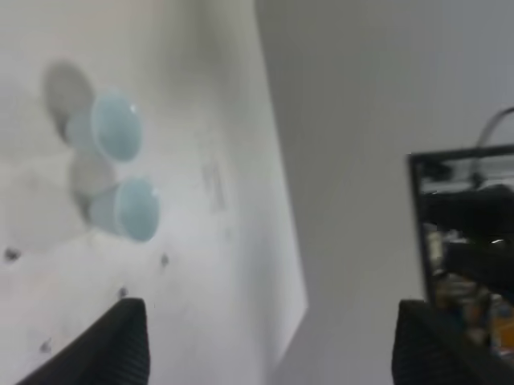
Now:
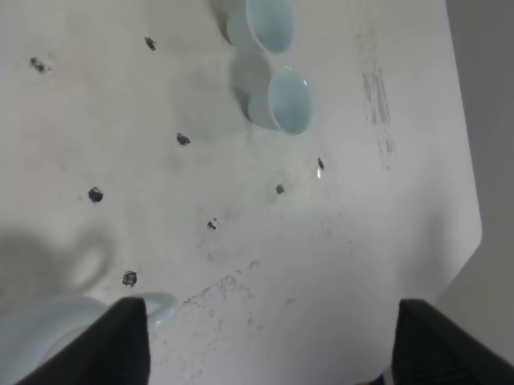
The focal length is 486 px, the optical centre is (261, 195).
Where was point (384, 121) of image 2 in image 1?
[222, 208]
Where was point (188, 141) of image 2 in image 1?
[19, 254]
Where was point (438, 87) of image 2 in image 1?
[267, 172]
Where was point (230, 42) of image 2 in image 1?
[69, 144]
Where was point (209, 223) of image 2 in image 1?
[43, 345]
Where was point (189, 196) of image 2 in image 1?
[20, 319]
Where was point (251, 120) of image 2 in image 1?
[93, 223]
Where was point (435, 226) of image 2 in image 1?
[269, 303]
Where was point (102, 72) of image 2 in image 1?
out of view
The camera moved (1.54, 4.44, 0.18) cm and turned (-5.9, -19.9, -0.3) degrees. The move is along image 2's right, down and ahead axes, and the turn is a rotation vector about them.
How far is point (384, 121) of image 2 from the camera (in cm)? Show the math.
Match in image 1: (222, 208)
Lens distortion: small
With the camera's turn undone = (222, 208) rotated by (5.9, 19.9, 0.3) degrees = (394, 157)
Shift in y = 157 - 121 = 36 px
Pixels from centre = 157 - 195 = -38 px
Depth = (focal length * move down - pixels from centre * move ahead) / shift = (486 * 4.44 - (-38) * 0.18) / 36 = (2157.84 - (-6.84)) / 36 = 2164.68 / 36 = 60.1 cm
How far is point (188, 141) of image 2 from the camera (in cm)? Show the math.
Match in image 1: (19, 254)
Lens distortion: small
With the camera's turn undone = (19, 254) rotated by (5.9, 19.9, 0.3) degrees = (206, 199)
Shift in y = 199 - 141 = 58 px
Pixels from centre = 199 - 195 = 4 px
Depth = (focal length * move down - pixels from centre * move ahead) / shift = (486 * 4.44 - 4 * 0.18) / 58 = (2157.84 - 0.72) / 58 = 2157.12 / 58 = 37.2 cm
